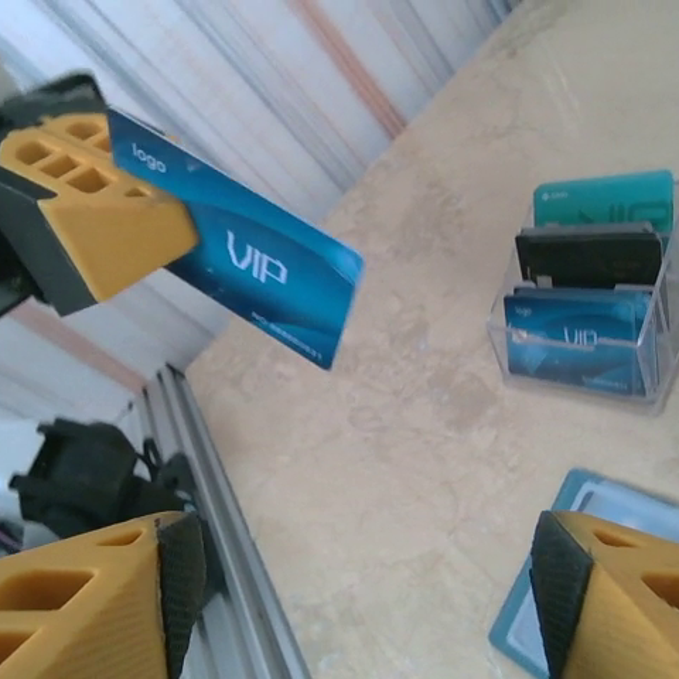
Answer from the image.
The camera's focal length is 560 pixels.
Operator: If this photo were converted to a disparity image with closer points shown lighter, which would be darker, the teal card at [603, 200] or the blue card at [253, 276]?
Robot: the teal card
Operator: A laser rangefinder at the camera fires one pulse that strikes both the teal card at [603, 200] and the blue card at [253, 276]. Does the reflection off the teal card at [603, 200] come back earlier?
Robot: no
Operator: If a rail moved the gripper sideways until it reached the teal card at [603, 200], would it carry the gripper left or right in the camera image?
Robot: right
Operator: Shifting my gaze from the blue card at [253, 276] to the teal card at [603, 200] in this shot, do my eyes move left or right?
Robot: right
